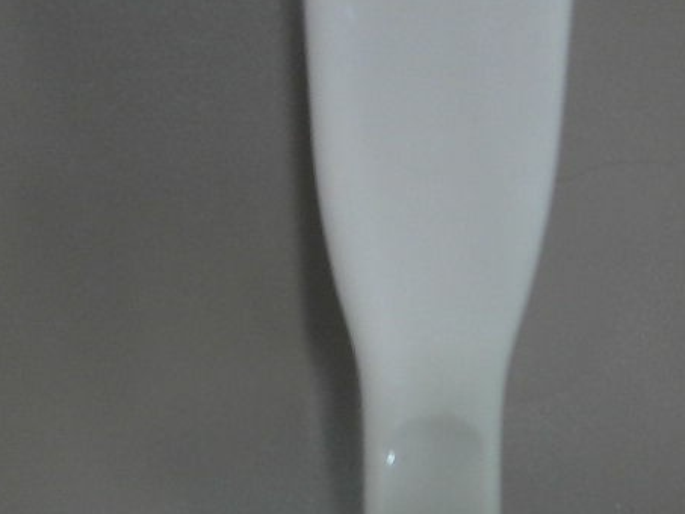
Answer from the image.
How far into the scene is point 590,213, counting from the camera?
A: 17 inches B: 8 inches
B
Tell me the distance from the viewpoint to point 96,375.
A: 4 inches B: 8 inches
B
Report the depth value at point 327,387.
A: 9 inches B: 18 inches C: 12 inches D: 6 inches
A
Quick check: how far is point 590,213 from point 96,375?
A: 6 inches B: 3 inches C: 1 inch D: 2 inches
A
what depth is point 232,3 at
A: 8 inches B: 12 inches
A
Estimate depth: point 510,476.
A: 9 inches B: 5 inches
A
